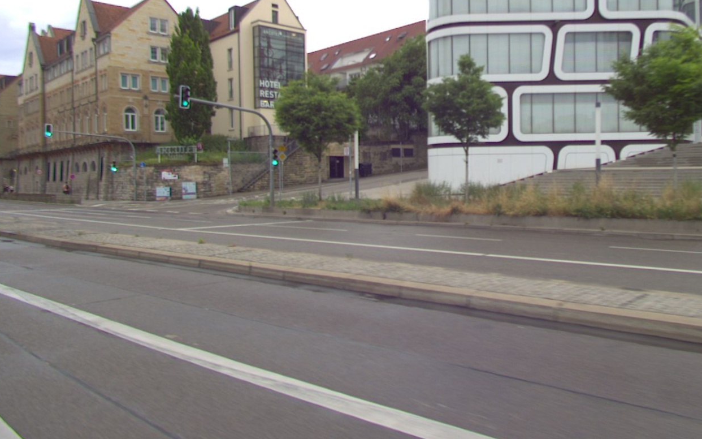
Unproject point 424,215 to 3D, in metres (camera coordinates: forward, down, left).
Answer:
(22.10, -0.14, -2.92)

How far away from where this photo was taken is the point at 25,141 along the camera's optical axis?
80159 millimetres

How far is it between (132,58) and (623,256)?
55801mm

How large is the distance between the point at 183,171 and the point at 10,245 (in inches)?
1283

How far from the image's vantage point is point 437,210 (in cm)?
2158

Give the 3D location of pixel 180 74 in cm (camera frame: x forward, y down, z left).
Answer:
(5192, -1268, 1521)

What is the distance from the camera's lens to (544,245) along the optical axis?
13616 millimetres

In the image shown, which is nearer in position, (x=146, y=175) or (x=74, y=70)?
(x=146, y=175)

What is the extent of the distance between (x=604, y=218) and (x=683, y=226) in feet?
7.54

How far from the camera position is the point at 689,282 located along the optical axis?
7838 millimetres

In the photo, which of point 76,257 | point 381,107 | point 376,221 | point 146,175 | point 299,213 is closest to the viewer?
point 76,257

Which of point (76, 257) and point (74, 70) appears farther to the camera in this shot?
point (74, 70)

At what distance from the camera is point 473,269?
975 cm

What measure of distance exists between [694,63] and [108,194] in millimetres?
52531

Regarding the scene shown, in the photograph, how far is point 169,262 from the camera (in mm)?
11553

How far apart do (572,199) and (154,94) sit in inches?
1951

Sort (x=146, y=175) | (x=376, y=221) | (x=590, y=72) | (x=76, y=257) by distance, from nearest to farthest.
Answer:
(x=76, y=257), (x=376, y=221), (x=590, y=72), (x=146, y=175)

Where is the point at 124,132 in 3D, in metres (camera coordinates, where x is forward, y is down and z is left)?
(57.53, -8.45, 22.01)

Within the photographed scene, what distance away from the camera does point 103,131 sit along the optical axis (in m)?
58.4

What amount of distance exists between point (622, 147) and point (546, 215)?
17111 mm

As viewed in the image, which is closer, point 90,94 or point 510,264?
point 510,264

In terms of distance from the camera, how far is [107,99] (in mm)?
56536

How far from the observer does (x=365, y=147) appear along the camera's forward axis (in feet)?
198
